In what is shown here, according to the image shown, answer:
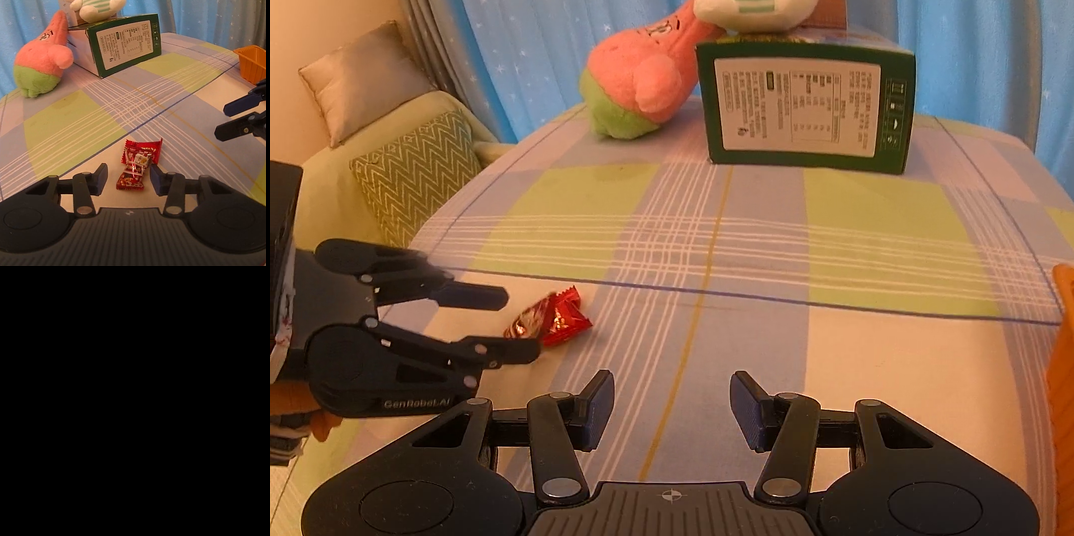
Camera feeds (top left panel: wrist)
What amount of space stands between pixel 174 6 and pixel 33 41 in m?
0.707

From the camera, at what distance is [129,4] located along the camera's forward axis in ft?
1.800

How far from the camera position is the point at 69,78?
0.364 metres

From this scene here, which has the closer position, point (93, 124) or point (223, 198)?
point (223, 198)

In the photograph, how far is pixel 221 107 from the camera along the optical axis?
0.240 metres

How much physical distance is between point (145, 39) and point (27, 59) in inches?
11.74

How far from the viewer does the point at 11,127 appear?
26.3 centimetres

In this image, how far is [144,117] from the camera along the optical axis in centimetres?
23.7

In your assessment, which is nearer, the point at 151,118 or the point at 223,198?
the point at 223,198

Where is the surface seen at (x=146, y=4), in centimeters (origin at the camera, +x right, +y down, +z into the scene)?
(7.2, -62.1, 54.8)

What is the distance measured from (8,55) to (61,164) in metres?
0.631

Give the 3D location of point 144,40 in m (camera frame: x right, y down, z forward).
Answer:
(0.031, -0.239, 0.342)

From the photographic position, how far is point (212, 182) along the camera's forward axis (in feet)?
0.272

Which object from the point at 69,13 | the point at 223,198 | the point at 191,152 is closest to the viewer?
the point at 223,198

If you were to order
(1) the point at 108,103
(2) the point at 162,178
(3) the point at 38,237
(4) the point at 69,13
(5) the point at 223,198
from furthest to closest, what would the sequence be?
(4) the point at 69,13 > (1) the point at 108,103 > (2) the point at 162,178 > (5) the point at 223,198 > (3) the point at 38,237

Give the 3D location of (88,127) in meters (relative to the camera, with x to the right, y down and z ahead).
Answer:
(-0.070, -0.008, 0.235)

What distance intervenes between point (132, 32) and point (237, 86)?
279mm

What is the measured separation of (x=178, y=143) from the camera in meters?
0.200

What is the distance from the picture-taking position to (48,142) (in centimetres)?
22.2

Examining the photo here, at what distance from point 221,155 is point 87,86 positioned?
29.2 cm

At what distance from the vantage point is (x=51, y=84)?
0.319m

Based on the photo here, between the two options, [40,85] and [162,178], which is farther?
[40,85]

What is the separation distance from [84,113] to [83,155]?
0.295ft
